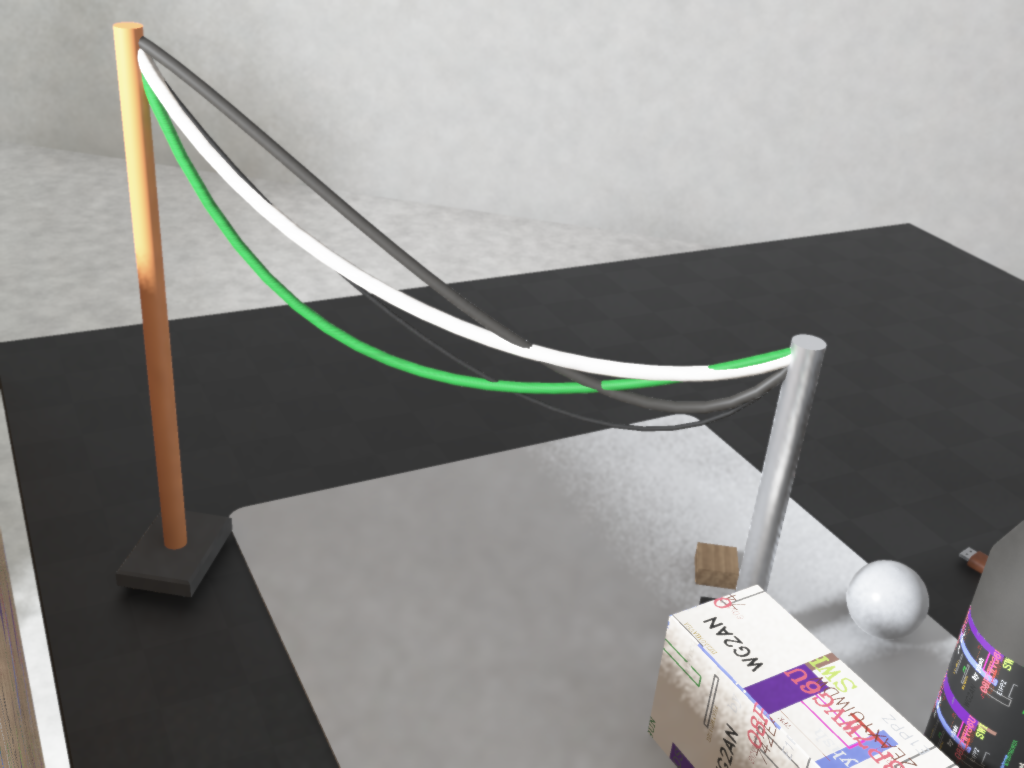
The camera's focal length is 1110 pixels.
Prompt: I'd like the distance from the camera to the block located at (716, 565).
Response: Approximately 84.5 centimetres.

Prompt: How far apart, point to point, are the block located at (716, 565) and the ball located at (887, 600)?
Response: Approximately 12.7 centimetres.

Prompt: Quick one: depth of the ball located at (887, 600)?
Response: Approximately 77.8 centimetres.

Prompt: Camera-to-pixel (742, 652) range?
Response: Approximately 64.1 centimetres.

Prompt: How much distance separates the camera from pixel (795, 413)?
Response: Approximately 68.4 centimetres.

Prompt: What's the length of the vector from pixel (500, 679) to pixel (864, 618)?
Response: Approximately 26.4 centimetres.

Prompt: Let me know the depth of pixel (864, 618).
Response: Approximately 78.9 centimetres.

